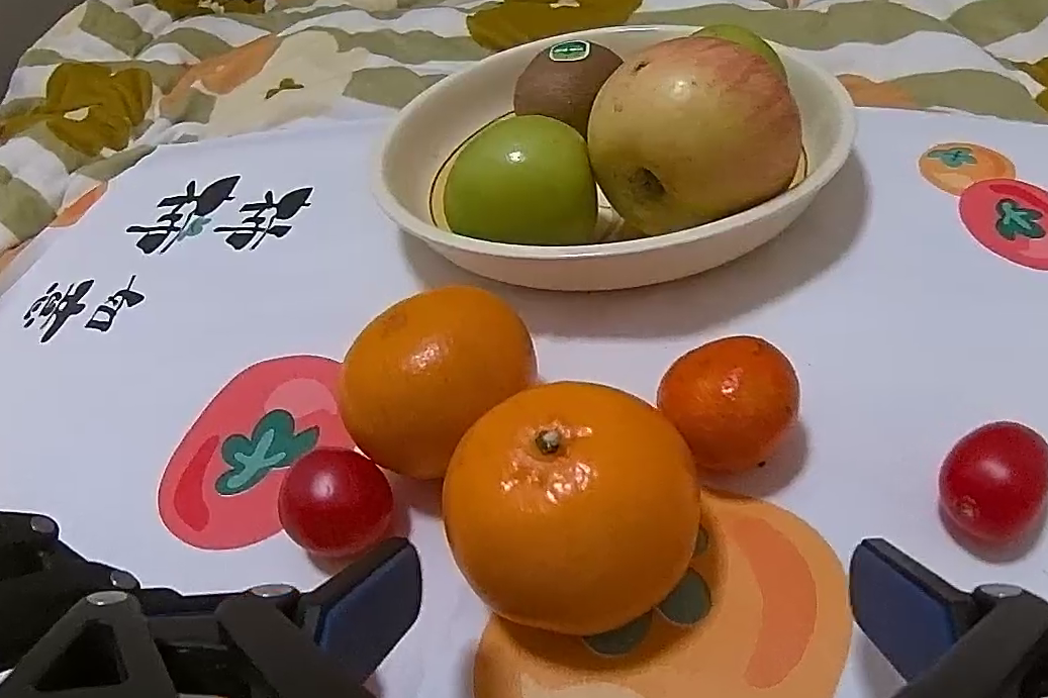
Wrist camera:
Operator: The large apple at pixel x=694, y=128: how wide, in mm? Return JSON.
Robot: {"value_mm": 69}
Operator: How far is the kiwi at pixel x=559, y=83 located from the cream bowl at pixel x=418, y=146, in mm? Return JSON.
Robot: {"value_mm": 69}
